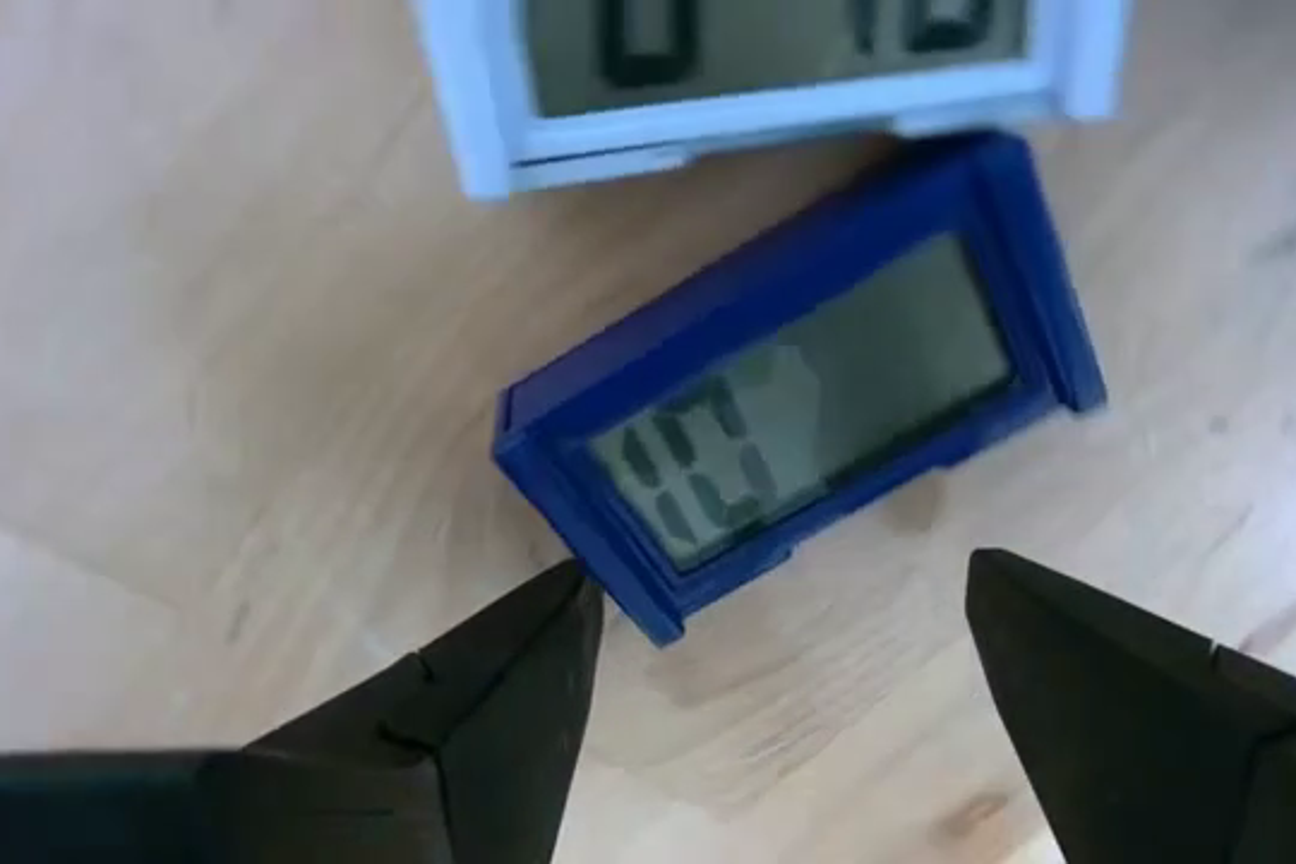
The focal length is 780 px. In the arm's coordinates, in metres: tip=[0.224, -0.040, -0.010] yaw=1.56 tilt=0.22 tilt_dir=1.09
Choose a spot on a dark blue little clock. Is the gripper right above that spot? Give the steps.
Dark blue little clock: pixel (798, 418)
Going straight down, the gripper lands at: (773, 563)
Gap right in the picture ~ -0.002 m
Gap up in the picture ~ 0.029 m
Picture right, in the arm's axes = (cos(yaw), sin(yaw)) = (cos(1.56), sin(1.56)) = (0.011, 1.000)
Picture up, in the arm's axes = (-sin(yaw), cos(yaw)) = (-1.000, 0.011)
Move = gap right * picture right + gap up * picture up = -0.002 * (0.011, 1.000) + 0.029 * (-1.000, 0.011) = (-0.029, -0.002) m
Target = tip + move = (0.224, -0.040) + (-0.029, -0.002) = (0.195, -0.042) m
Length of the move = sqrt((-0.029)**2 + (-0.002)**2) = 0.029 m
Lined up (within 0.02 m)? 0.029 >= 0.02, so no
